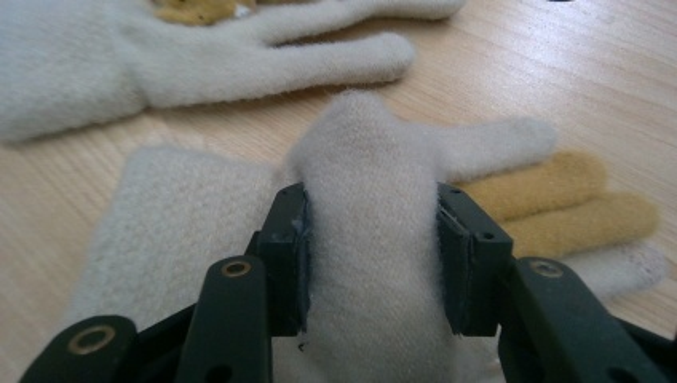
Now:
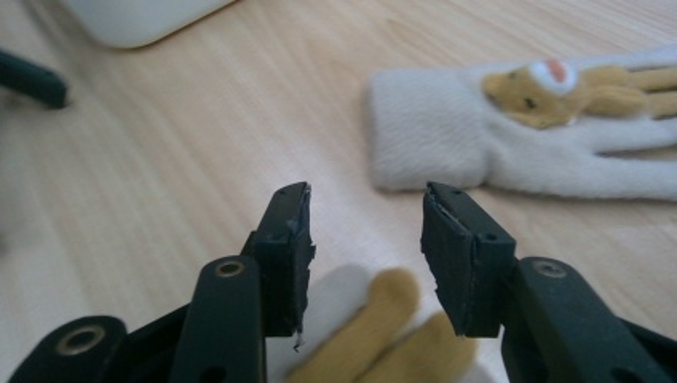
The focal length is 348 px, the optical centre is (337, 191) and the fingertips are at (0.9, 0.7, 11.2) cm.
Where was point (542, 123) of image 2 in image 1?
[200, 18]
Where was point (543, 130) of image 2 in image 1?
[204, 26]
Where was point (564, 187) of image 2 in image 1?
[223, 89]
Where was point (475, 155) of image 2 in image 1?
[111, 71]
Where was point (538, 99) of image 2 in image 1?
out of view
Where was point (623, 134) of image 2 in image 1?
[297, 18]
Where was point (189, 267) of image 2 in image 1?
out of view
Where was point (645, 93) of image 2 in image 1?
out of view
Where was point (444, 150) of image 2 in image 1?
[66, 72]
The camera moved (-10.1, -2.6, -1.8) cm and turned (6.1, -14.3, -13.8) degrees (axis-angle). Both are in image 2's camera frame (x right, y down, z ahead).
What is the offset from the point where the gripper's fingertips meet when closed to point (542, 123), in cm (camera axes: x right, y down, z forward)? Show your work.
Same point in image 1: (200, 18)
Lens distortion: small
Without the rotation = (200, 18) rotated by (-6.1, 14.3, 13.8) degrees = (332, 54)
Disparity in x = 332 - 542 = -210 px
Pixels from centre = 332 - 337 = -5 px
Depth = (focal length * move right - pixels from centre * move ahead) / disparity = (348 * (-10.1) - (-5) * (-1.8)) / (-210) = (-3514.8 - 9) / (-210) = -3523.8 / (-210) = 16.8 cm
Right of the camera = (x - centre x) * depth / focal length = (542 - 337) * 16.8 / 348 = 9.9 cm
Down from the camera = (y - centre y) * depth / focal length = (123 - 191) * 16.8 / 348 = -3.3 cm
Offset = (right, down, depth) - fingertips = (9.9, -3.3, 16.8) - (0.9, 0.7, 11.2) = (9.0, -4.0, 5.6) cm
Would closing now pinch that exact spot? no
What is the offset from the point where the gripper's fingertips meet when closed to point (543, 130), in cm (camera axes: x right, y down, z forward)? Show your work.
Same point in image 1: (204, 26)
Lens distortion: small
Without the rotation = (204, 26) rotated by (-6.1, 14.3, 13.8) degrees = (334, 61)
Disparity in x = 334 - 543 = -209 px
Pixels from centre = 334 - 337 = -3 px
Depth = (focal length * move right - pixels from centre * move ahead) / disparity = (348 * (-10.1) - (-3) * (-1.8)) / (-209) = (-3514.8 - 5.4) / (-209) = -3520.2 / (-209) = 16.8 cm
Right of the camera = (x - centre x) * depth / focal length = (543 - 337) * 16.8 / 348 = 9.9 cm
Down from the camera = (y - centre y) * depth / focal length = (130 - 191) * 16.8 / 348 = -2.9 cm
Offset = (right, down, depth) - fingertips = (9.9, -2.9, 16.8) - (0.9, 0.7, 11.2) = (9.0, -3.6, 5.6) cm
Would closing now pinch that exact spot? no
